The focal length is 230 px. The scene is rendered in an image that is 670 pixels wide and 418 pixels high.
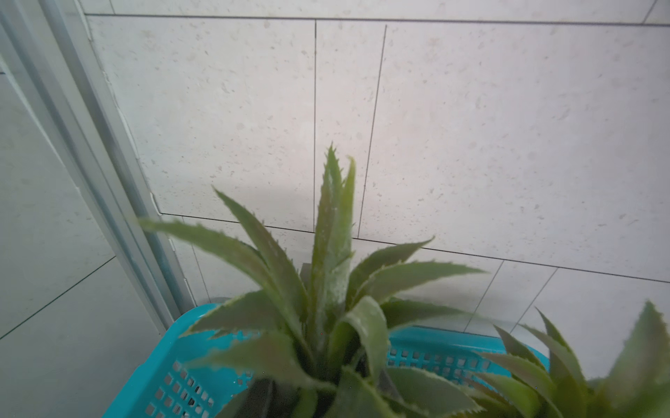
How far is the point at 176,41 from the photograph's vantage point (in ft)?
0.48

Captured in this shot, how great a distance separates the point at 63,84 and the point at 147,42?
55 millimetres

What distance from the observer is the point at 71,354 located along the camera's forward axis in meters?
0.18

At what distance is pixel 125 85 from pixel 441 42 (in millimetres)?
205

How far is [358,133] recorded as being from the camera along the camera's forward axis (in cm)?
16.2

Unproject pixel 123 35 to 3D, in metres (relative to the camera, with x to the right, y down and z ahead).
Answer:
(-0.124, -0.106, 0.143)

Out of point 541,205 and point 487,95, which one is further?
point 541,205

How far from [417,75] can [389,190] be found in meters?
0.07

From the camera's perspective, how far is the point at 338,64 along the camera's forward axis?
0.467ft

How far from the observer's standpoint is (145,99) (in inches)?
6.41

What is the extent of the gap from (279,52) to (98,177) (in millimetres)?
154

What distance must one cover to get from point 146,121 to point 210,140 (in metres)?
0.05

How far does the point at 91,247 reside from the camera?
7.31 inches

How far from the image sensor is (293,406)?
0.06 metres

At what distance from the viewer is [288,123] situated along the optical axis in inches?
6.50

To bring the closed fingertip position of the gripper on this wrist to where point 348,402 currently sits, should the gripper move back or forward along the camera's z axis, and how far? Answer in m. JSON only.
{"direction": "back", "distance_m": 0.041}

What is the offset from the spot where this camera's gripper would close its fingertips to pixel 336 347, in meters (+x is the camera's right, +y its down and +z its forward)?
(0.003, -0.019, -0.034)

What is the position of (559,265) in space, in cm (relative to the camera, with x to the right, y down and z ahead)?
(18.5, 3.5, 18.4)

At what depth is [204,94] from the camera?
161 mm

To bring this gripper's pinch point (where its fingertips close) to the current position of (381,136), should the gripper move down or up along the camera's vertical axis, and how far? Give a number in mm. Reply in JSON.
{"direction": "up", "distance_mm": 104}

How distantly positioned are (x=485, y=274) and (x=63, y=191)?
33.0 cm

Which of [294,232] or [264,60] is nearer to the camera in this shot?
[264,60]

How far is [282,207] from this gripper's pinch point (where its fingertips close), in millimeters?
126

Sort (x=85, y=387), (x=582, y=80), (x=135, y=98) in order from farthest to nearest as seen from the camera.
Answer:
(x=85, y=387) > (x=135, y=98) > (x=582, y=80)

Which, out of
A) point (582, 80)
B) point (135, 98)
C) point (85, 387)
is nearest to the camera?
point (582, 80)

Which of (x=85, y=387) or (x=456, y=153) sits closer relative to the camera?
(x=456, y=153)

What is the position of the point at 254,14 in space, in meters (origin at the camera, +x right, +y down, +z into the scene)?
(-0.041, -0.111, 0.136)
